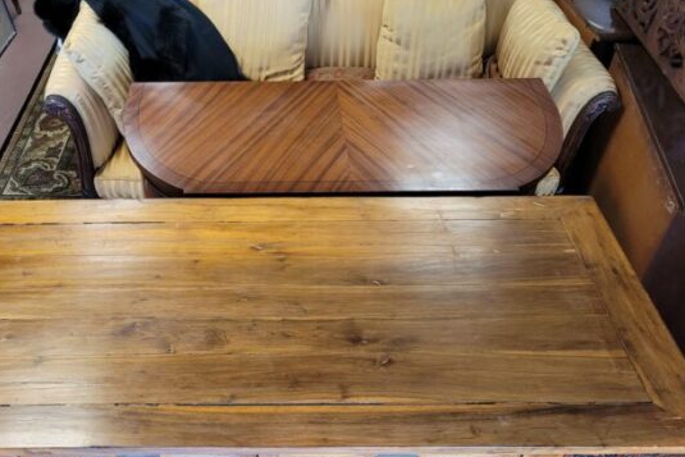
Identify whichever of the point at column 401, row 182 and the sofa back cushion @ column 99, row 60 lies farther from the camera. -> The sofa back cushion @ column 99, row 60.
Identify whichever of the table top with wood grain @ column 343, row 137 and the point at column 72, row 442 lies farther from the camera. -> The table top with wood grain @ column 343, row 137.
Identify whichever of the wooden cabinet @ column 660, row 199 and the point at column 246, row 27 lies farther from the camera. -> The point at column 246, row 27.
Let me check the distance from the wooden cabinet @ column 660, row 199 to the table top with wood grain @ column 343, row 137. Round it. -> Approx. 0.77 m.
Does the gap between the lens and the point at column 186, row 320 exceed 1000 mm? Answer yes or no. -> Yes.
